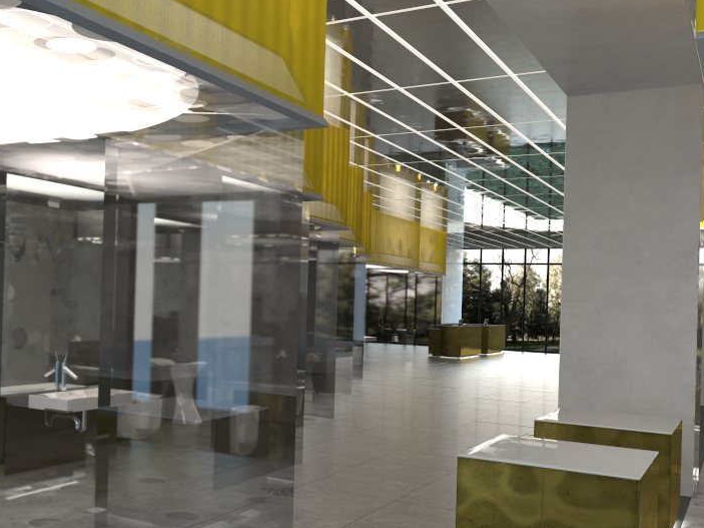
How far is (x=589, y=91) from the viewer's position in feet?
42.5

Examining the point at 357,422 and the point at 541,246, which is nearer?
the point at 357,422

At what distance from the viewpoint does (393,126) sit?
17795 mm

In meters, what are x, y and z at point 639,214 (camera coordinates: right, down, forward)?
(3.71, -0.64, 12.80)

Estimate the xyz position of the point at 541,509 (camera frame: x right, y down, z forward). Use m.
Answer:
(1.39, 1.89, 7.05)

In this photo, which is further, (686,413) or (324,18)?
(686,413)

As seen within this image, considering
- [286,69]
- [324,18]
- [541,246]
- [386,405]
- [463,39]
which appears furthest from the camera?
[541,246]

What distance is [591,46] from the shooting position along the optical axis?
10772mm

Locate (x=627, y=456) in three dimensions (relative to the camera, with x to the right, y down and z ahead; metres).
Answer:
(2.20, 1.61, 7.83)

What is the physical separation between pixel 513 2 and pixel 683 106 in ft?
14.7

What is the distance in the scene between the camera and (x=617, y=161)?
1294cm

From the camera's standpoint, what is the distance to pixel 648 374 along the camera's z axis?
1265 cm

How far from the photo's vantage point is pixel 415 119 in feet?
56.3

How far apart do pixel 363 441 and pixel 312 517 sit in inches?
224

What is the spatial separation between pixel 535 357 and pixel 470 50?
35784mm

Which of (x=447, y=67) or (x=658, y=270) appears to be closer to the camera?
(x=658, y=270)

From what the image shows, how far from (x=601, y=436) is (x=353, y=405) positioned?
1101cm

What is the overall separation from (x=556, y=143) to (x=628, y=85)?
23.7 feet

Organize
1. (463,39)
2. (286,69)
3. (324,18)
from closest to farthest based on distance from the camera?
(286,69) < (324,18) < (463,39)

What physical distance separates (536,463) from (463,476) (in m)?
0.56

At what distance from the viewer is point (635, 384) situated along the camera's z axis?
41.7 ft

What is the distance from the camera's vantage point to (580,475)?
6966mm

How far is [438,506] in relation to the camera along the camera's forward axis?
1051cm
